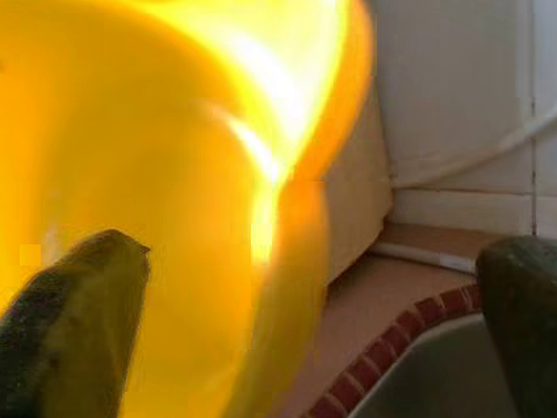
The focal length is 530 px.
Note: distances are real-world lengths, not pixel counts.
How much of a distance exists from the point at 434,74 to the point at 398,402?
0.249 metres

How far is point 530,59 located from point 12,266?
358 millimetres

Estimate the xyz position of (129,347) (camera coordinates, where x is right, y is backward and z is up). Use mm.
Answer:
(-26, -90, -24)

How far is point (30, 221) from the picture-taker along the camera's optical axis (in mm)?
147

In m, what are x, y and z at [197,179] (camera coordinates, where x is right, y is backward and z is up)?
(-0.021, -0.135, 0.008)

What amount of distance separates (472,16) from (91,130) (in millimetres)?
332

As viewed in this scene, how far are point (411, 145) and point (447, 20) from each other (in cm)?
10.2

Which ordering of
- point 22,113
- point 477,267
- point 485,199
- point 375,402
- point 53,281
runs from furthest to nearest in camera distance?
point 485,199 > point 375,402 > point 22,113 > point 477,267 > point 53,281

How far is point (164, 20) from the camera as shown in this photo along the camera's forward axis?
113 millimetres

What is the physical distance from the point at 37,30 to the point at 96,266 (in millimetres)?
65

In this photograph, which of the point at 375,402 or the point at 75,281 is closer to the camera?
the point at 75,281

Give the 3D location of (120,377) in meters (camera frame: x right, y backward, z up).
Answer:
(-0.026, -0.084, -0.027)

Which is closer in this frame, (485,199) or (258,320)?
(258,320)

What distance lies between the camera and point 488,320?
0.097m

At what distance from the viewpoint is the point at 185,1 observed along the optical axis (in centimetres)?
10.6

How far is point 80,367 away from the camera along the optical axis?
0.222 ft

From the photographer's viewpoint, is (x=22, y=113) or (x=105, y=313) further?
(x=22, y=113)

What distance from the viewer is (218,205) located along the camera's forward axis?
13.2cm

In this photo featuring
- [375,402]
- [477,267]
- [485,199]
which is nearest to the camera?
[477,267]

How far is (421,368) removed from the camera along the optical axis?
34.4cm

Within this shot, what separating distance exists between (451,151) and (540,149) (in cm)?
6.7

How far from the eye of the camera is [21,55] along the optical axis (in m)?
0.123

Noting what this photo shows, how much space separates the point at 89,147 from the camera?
5.65 inches
